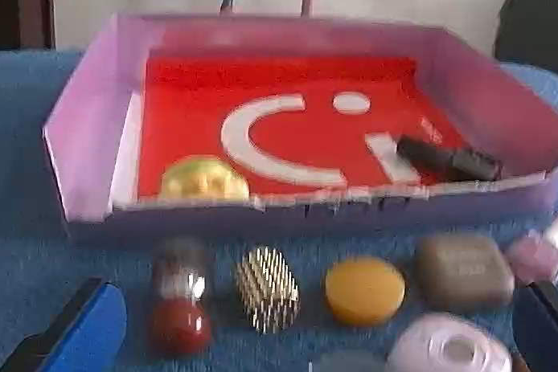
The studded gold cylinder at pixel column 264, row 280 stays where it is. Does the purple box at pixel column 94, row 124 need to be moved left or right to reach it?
right
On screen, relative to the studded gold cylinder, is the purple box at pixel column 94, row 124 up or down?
up
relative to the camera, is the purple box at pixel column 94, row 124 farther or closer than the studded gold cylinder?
farther
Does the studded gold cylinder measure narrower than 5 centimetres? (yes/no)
yes
